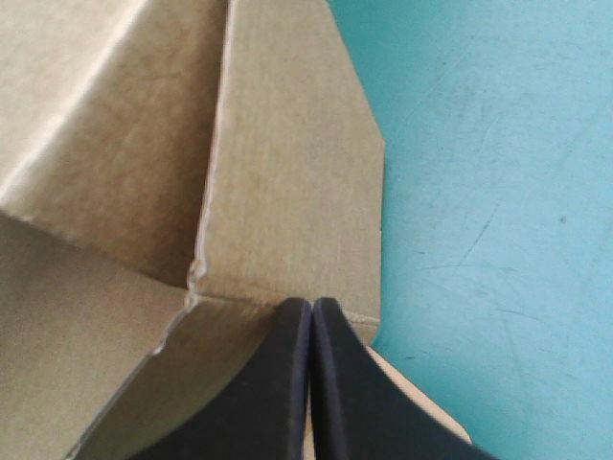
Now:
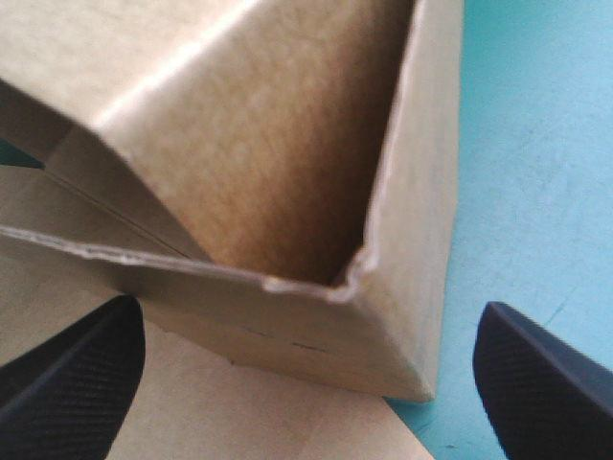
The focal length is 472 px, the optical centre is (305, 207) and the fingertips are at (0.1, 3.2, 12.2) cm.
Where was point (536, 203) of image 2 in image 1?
[456, 133]
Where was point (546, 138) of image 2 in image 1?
[458, 67]
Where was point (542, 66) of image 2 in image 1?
out of view
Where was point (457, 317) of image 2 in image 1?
[400, 249]
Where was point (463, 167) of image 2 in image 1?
[387, 109]
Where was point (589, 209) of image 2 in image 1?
[503, 130]
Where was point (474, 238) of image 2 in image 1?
[407, 175]
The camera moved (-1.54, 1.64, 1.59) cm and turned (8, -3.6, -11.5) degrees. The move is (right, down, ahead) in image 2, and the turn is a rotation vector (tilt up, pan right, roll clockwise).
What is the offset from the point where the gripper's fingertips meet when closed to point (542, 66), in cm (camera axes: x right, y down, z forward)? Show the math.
Same point in image 1: out of view, so can't triangulate
Estimated depth ~ 29.1 cm
Right of the camera = (x - centre x) * depth / focal length = (542 - 305) * 29.1 / 472 = 14.6 cm
Down from the camera = (y - centre y) * depth / focal length = (66 - 207) * 29.1 / 472 = -8.7 cm
From the fingertips = (right, down, depth) - fingertips = (14.6, -8.7, 29.1) - (0.1, 3.2, 12.2) = (14.5, -11.9, 16.9) cm
If I closed now, would that point be between the fingertips? no
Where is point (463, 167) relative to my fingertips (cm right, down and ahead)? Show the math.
Same point in image 1: (387, 109)
Lens distortion: small
Without the rotation = (387, 109) rotated by (-8, 3.6, 11.5) degrees = (428, 196)
Parallax in x = 428 - 463 = -35 px
Pixels from centre = 428 - 305 = 123 px
Depth = (focal length * move right - pixels from centre * move ahead) / parallax = (472 * (-1.54) - 123 * 1.59) / (-35) = (-726.88 - 195.57) / (-35) = -922.45 / (-35) = 26.4 cm
Right of the camera = (x - centre x) * depth / focal length = (463 - 305) * 26.4 / 472 = 8.8 cm
Down from the camera = (y - centre y) * depth / focal length = (167 - 207) * 26.4 / 472 = -2.2 cm
From the fingertips = (right, down, depth) - fingertips = (8.8, -2.2, 26.4) - (0.1, 3.2, 12.2) = (8.7, -5.4, 14.2) cm
If I closed now, would that point be between the fingertips? no
